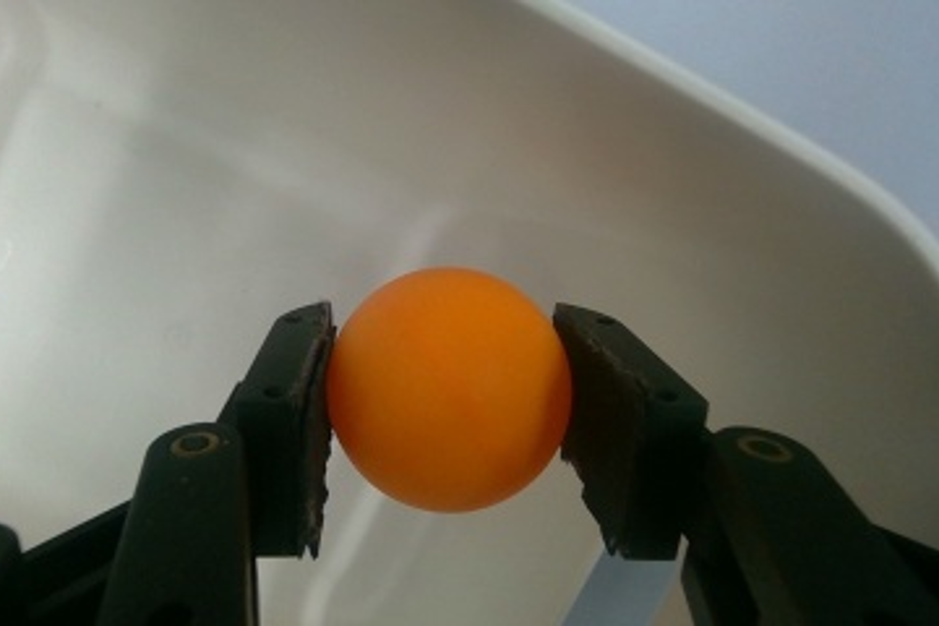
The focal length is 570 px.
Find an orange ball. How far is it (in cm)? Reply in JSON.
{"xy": [449, 371], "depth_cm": 8.5}
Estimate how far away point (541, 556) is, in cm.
21.4
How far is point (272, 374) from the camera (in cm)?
8.0
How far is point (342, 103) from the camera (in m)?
0.20
